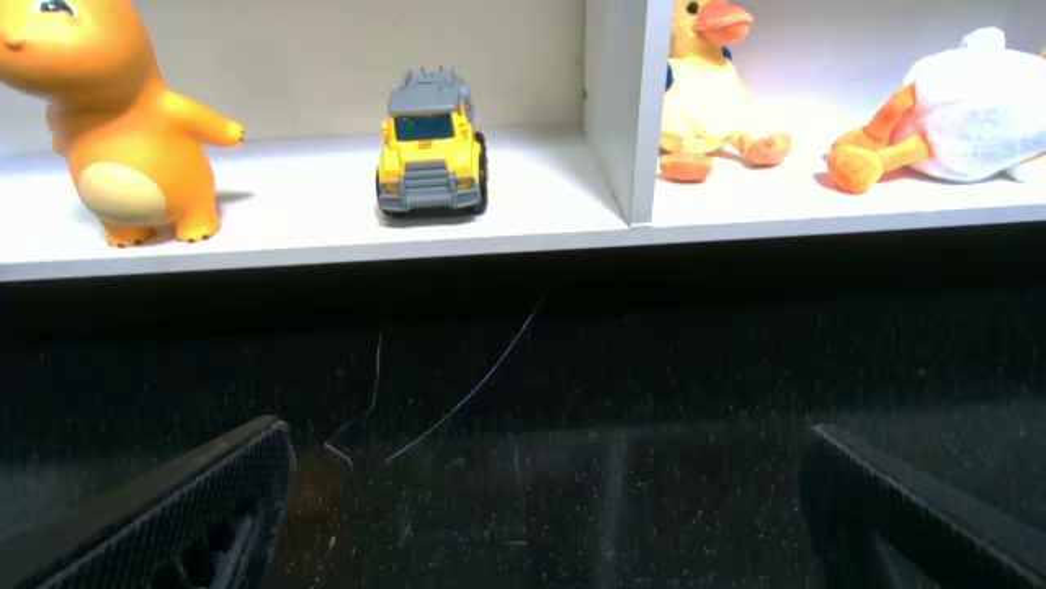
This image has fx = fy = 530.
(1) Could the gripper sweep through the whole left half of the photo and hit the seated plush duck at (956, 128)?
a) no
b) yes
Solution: a
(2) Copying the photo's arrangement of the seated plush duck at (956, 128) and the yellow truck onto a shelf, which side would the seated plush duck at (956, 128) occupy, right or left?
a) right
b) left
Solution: a
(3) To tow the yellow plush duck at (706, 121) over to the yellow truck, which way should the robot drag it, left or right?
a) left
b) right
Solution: a
